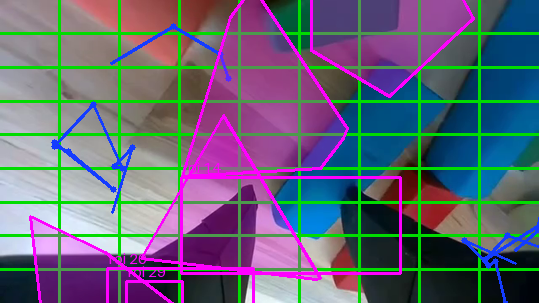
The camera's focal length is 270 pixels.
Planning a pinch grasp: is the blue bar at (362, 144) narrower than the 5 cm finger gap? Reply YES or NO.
YES.
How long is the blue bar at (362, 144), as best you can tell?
The longest measurement of the blue bar at (362, 144) is around 7.7 cm.
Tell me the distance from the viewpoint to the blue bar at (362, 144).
Relative to the camera, the blue bar at (362, 144) sits at a depth of 10.3 cm.
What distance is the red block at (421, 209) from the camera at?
The estimated depth of the red block at (421, 209) from the camera is 11.8 cm.
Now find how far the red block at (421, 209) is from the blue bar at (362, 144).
Going straight from the blue bar at (362, 144) to the red block at (421, 209) covers 4.4 cm.
